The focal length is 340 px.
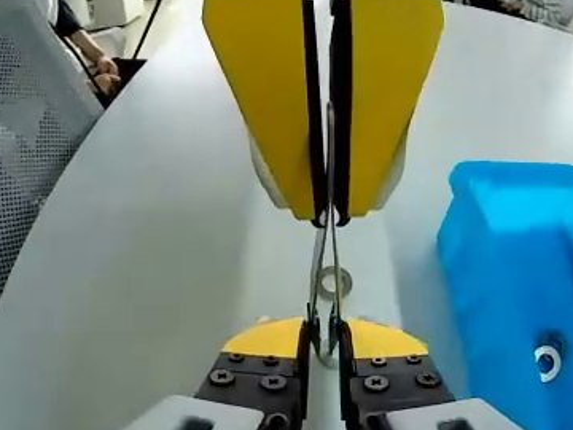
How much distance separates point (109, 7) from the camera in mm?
2507

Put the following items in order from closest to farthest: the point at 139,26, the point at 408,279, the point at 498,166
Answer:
the point at 498,166 → the point at 408,279 → the point at 139,26

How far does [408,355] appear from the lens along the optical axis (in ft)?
0.280

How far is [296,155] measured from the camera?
6.2 cm

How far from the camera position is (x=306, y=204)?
64mm

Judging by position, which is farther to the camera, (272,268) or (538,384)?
(272,268)

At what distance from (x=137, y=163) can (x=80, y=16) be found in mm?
3647

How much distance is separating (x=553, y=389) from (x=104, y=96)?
2.906 feet

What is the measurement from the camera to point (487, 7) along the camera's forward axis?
1.647 m

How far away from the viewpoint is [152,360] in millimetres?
141

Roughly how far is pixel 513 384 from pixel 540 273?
98 millimetres

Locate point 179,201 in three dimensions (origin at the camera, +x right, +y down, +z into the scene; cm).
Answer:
(-6.8, -0.7, 20.6)

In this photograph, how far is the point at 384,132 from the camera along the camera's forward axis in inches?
2.35

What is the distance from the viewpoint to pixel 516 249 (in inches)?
6.62

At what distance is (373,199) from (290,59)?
31mm

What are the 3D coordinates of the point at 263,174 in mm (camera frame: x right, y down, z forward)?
(-5, -8, 65)

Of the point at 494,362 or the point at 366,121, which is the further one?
the point at 494,362
